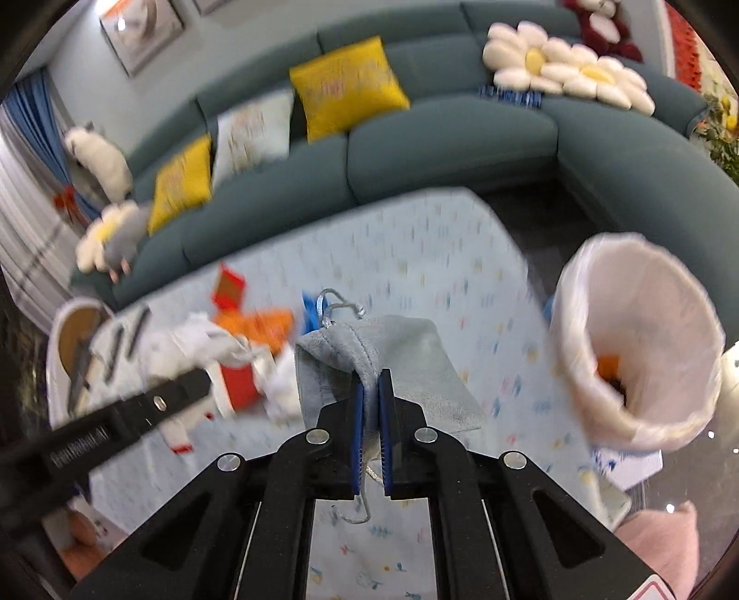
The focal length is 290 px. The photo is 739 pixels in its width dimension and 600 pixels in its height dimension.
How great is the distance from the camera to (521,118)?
66.5 centimetres

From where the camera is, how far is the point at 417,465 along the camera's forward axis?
71mm

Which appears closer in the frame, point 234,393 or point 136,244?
point 234,393

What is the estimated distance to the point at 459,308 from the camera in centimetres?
31.8

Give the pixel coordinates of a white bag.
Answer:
(642, 342)

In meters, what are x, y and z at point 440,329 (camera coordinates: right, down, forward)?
(0.076, 0.021, 0.312)

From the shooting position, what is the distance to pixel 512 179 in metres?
0.780

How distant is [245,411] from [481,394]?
281 mm

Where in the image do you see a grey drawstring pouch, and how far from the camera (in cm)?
(407, 365), 13.8 cm

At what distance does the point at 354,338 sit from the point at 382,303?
9.19 inches

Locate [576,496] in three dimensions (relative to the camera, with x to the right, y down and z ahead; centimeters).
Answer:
(18.1, 16.4, 16.3)

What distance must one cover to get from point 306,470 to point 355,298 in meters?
0.317

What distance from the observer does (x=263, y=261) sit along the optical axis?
0.507m

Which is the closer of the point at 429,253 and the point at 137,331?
the point at 429,253

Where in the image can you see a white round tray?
[74,333]

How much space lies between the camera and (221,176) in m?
1.026

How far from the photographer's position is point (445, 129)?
72.7 cm

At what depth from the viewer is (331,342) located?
12.7 centimetres

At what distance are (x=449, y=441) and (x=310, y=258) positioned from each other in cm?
42.3

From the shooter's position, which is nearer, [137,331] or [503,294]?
[503,294]
